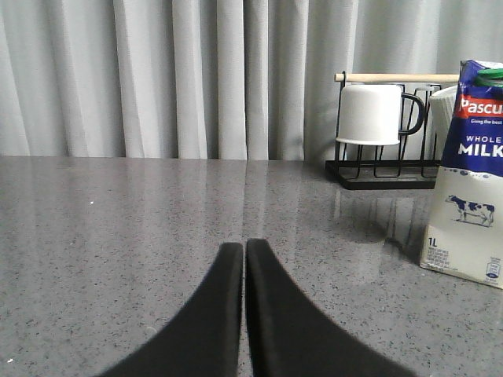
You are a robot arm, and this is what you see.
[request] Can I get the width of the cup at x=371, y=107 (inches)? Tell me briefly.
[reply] The estimated width of the cup at x=371, y=107 is 3.5 in.
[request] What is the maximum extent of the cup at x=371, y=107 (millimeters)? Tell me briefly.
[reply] The true length of the cup at x=371, y=107, not its pixel size, is 130 mm.
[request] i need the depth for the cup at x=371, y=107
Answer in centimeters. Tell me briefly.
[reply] From where the picture was taken, the cup at x=371, y=107 is about 57.5 cm away.
